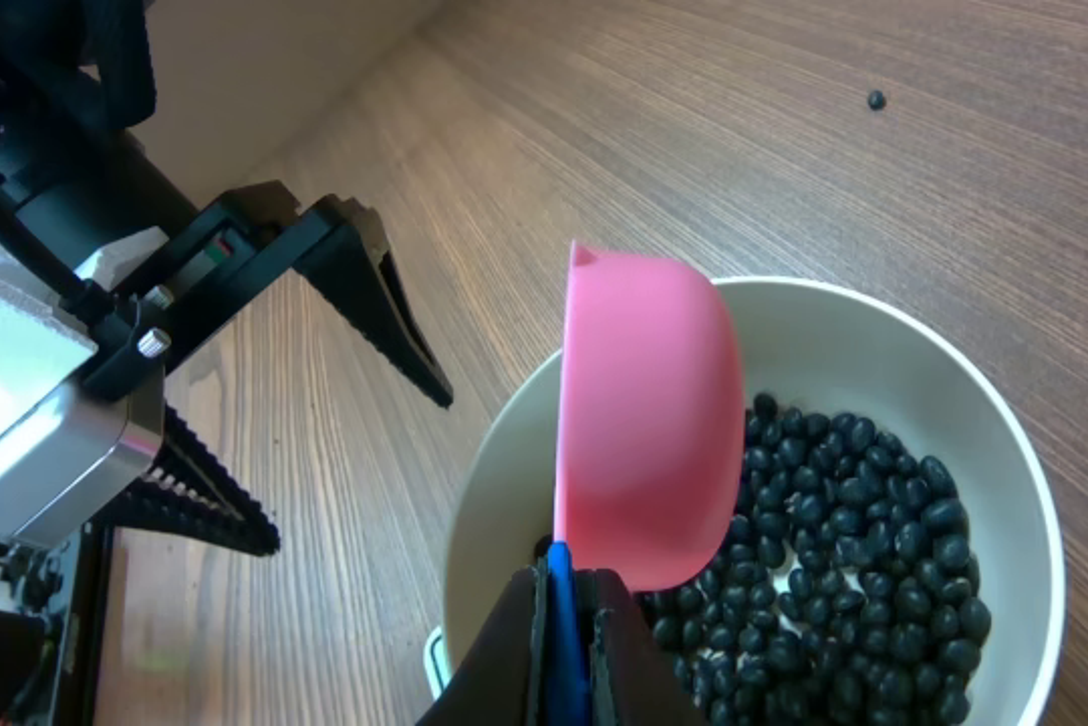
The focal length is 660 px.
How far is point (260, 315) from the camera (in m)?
0.59
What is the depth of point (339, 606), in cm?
36.5
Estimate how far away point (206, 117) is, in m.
0.75
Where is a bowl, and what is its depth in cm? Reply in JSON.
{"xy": [843, 353], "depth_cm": 20.4}
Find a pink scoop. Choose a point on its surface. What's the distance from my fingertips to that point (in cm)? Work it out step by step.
Where the fingertips would meet: pixel (568, 601), depth: about 9.5 cm
Pink scoop: pixel (649, 400), depth: about 12.2 cm
Ahead = object depth - fingertip depth = 12.2 - 9.5 = 2.7 cm
Right of the fingertips: about 1.5 cm
Down from the fingertips: about -2.8 cm
Total distance = sqrt(ahead^2 + right^2 + down^2) = sqrt(2.7^2 + 1.5^2 + (-2.8)^2) = 4.2 cm
